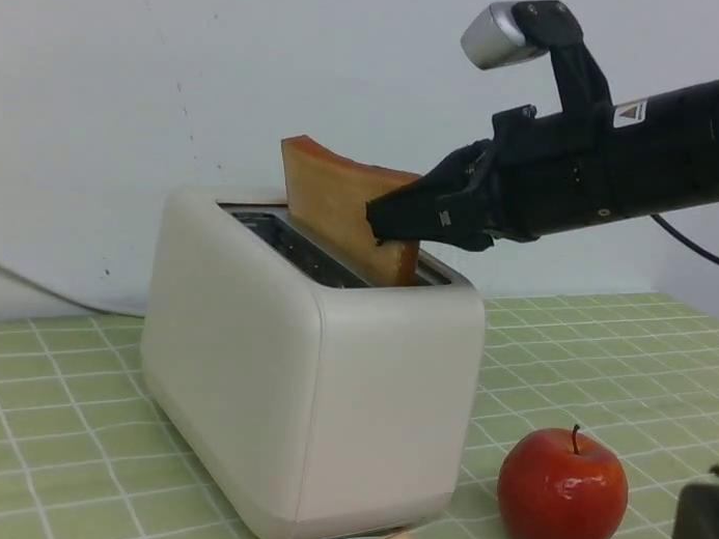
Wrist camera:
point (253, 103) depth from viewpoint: 0.79 m.
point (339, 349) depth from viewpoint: 0.48 m.
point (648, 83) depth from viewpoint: 1.01 m.
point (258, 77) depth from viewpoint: 0.78 m.
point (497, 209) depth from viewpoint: 0.46 m.
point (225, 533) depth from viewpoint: 0.53 m.
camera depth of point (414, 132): 0.88 m.
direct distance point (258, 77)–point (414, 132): 0.17 m.
